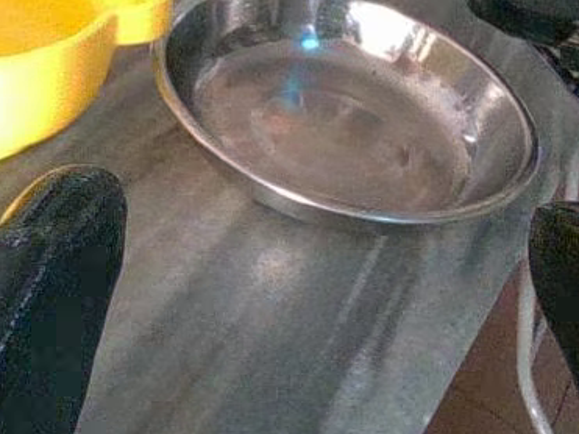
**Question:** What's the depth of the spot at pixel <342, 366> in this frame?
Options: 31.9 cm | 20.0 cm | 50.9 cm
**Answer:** 20.0 cm

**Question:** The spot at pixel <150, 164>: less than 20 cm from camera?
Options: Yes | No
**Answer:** No

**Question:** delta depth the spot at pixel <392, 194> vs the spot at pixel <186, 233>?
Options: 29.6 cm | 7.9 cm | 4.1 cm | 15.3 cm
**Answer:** 4.1 cm

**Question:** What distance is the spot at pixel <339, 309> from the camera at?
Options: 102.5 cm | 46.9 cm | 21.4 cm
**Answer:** 21.4 cm

